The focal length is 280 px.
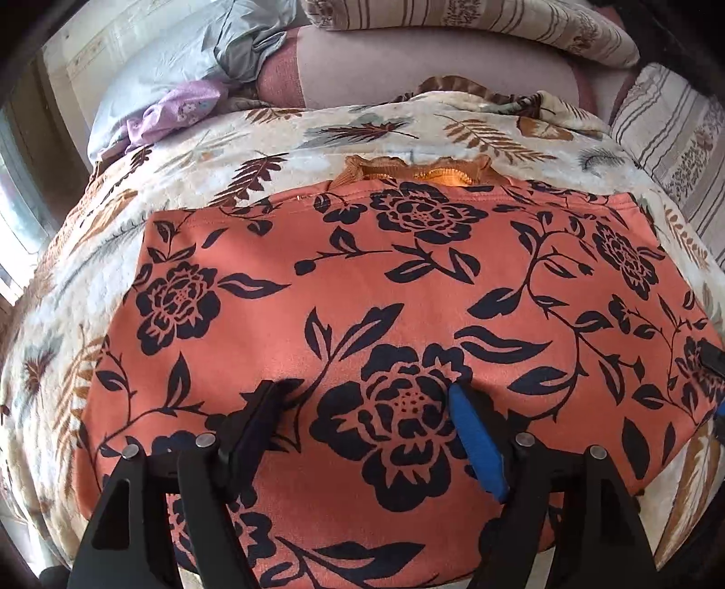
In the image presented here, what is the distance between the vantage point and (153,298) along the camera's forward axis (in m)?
0.15

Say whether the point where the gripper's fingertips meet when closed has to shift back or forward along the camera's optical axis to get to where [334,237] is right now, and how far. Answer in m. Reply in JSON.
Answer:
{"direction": "forward", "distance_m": 0.030}

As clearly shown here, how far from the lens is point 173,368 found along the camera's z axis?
118 millimetres

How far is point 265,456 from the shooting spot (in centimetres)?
9.1

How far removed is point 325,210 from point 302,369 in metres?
0.12

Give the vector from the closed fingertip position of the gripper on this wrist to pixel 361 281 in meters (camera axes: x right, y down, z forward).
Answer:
(0.000, -0.049, 0.003)

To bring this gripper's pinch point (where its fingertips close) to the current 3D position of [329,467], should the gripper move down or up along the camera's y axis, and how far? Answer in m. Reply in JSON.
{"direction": "down", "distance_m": 0.021}

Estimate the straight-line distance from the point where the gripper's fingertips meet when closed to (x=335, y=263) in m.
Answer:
0.06

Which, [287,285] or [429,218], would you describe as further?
[429,218]

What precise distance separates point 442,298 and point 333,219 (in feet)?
0.30

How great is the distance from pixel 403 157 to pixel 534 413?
0.863ft

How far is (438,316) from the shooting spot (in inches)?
4.69

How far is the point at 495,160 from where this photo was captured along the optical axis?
0.839ft

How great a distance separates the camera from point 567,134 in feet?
1.11

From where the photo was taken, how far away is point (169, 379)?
114 mm

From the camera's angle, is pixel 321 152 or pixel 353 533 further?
pixel 321 152

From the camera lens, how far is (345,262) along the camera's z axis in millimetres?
144

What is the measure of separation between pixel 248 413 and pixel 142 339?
107 mm

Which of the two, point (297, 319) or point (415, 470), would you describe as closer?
point (415, 470)

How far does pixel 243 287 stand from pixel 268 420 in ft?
0.26

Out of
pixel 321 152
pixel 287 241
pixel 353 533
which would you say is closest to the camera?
pixel 353 533

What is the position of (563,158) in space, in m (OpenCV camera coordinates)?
(0.291, -0.220, 0.276)

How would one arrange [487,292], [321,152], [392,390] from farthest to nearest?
[321,152], [487,292], [392,390]

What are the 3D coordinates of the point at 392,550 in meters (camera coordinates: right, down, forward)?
(0.011, 0.082, 0.069)

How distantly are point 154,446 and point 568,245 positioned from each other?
26.2 centimetres

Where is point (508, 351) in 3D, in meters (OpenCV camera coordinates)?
(0.062, 0.017, 0.106)

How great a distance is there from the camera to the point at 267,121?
1.262 feet
